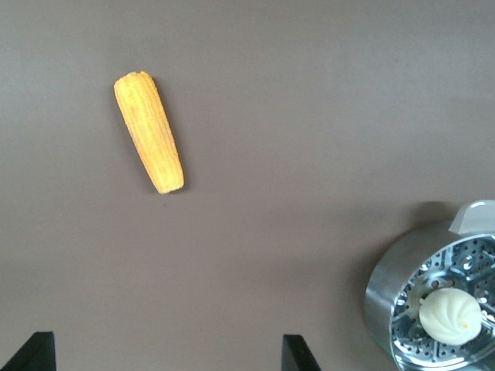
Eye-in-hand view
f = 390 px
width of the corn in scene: 0.05 m.
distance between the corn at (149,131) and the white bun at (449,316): 0.48 m.
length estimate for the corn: 0.15 m.
